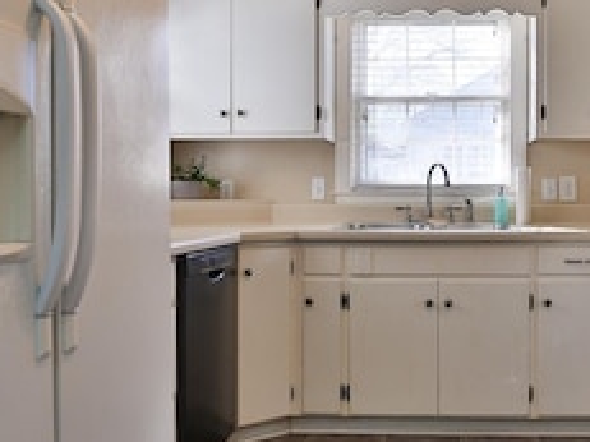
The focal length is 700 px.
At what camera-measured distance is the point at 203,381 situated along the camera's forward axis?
2618mm

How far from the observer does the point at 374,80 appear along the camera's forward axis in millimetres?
3622

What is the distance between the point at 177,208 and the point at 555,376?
196 centimetres

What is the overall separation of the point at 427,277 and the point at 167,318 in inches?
64.3

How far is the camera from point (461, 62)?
3537mm

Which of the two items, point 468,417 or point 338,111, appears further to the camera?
point 338,111

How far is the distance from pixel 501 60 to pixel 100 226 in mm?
2709

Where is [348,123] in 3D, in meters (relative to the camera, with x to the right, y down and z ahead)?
(0.30, -0.50, 3.65)

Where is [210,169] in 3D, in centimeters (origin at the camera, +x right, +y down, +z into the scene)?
(-40, -27, 384)

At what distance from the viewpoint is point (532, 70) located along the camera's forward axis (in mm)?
3301

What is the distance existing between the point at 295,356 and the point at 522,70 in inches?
71.0

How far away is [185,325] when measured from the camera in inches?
96.7

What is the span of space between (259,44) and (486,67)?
3.75 ft

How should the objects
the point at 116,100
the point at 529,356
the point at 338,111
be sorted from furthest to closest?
the point at 338,111
the point at 529,356
the point at 116,100

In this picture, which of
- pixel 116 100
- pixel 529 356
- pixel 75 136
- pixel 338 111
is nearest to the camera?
pixel 75 136

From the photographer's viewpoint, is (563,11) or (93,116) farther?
(563,11)

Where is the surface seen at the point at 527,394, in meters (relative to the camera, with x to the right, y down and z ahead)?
(1.02, 0.76, 2.94)

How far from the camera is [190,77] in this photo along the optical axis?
3.63 m

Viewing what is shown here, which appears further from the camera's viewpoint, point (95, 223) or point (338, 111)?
point (338, 111)

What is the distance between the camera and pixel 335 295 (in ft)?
10.3

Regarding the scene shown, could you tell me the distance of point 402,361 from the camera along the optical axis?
3.07m

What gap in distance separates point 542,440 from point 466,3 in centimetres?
213

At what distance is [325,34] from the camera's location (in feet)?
11.7
